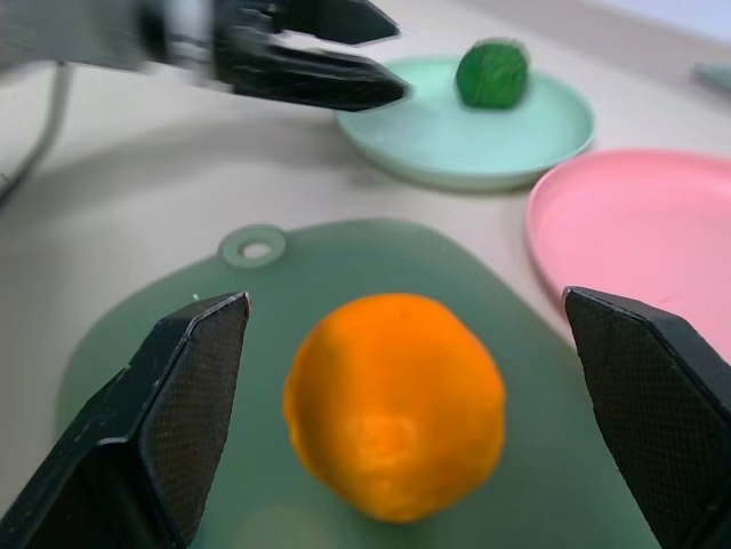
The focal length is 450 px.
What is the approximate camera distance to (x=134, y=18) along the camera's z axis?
0.207 metres

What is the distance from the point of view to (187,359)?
0.226 ft

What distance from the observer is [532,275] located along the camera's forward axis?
0.239 metres

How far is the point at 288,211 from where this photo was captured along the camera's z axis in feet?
0.911

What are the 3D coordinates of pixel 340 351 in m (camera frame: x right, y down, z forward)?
(-0.005, 0.022, 0.126)

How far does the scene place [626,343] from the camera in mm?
77

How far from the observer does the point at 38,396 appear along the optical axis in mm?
187

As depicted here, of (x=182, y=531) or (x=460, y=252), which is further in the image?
(x=460, y=252)

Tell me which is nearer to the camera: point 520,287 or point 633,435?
point 633,435

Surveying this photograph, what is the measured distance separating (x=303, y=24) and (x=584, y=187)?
203 millimetres

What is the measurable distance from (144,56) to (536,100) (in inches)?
11.73

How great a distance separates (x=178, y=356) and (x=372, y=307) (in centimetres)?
7.6

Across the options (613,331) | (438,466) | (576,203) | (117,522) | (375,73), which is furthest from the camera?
(576,203)

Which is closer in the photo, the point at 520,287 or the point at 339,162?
the point at 520,287

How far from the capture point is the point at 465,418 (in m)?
0.119

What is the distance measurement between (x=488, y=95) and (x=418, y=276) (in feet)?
0.682

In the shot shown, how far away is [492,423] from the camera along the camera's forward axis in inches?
4.92

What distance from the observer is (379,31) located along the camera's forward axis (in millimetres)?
289

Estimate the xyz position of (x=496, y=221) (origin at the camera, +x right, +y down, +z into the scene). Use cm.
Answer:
(8.2, -3.2, 26.9)

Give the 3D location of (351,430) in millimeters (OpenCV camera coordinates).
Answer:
(-2, 40, 115)

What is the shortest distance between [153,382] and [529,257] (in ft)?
0.733

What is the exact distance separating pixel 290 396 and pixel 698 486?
3.79 inches

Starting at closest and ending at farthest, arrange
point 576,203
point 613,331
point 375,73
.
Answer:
1. point 613,331
2. point 375,73
3. point 576,203
